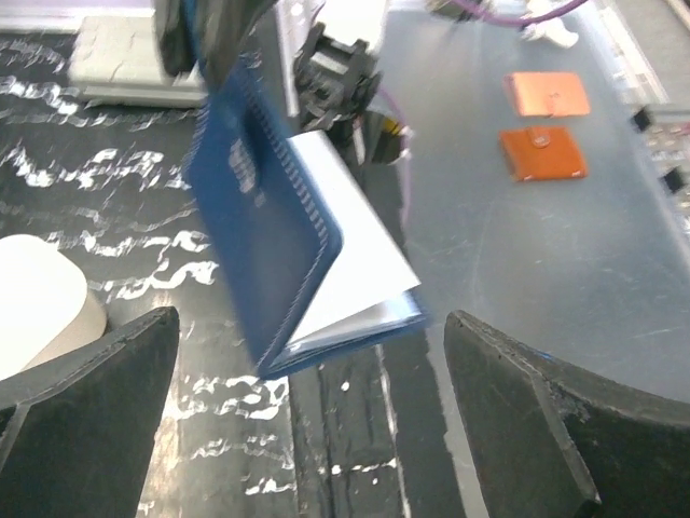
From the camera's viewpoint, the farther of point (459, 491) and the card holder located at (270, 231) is point (459, 491).
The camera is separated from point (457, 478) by 0.445 meters.
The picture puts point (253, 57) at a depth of 0.647 meters.
